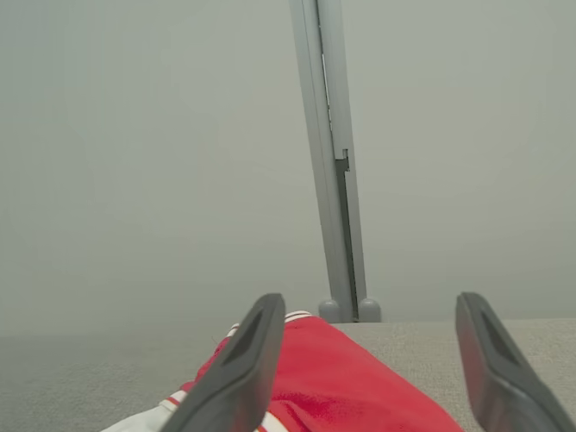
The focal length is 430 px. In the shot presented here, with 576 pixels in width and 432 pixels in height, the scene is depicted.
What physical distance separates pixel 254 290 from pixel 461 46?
51.6 centimetres

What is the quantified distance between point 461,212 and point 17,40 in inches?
29.54

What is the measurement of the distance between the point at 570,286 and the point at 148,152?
0.729 m

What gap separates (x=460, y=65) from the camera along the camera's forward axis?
60.1cm

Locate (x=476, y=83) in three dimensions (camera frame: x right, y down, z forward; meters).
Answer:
(0.269, -0.193, 0.599)

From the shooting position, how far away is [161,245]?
0.805m

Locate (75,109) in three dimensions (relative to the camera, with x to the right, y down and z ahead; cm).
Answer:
(-34.0, -17.0, 77.8)

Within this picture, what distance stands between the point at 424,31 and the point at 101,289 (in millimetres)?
723

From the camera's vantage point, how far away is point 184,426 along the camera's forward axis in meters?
0.071

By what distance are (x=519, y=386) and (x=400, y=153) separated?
61.5 centimetres

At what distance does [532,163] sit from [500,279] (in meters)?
0.193

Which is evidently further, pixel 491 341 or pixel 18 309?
pixel 18 309

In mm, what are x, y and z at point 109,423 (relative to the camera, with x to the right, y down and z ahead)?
(-129, 150, 316)

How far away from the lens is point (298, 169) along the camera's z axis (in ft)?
2.318

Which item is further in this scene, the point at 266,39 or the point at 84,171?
the point at 84,171

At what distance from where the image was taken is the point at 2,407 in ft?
1.205

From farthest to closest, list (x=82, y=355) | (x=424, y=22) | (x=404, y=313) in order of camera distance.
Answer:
(x=404, y=313) > (x=424, y=22) > (x=82, y=355)

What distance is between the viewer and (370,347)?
1.201 ft

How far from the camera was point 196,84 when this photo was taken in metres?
0.717

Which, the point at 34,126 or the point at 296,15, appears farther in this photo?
the point at 34,126

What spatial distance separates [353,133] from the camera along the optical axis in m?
0.670

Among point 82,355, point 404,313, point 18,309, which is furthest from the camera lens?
point 18,309

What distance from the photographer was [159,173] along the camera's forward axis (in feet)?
2.529
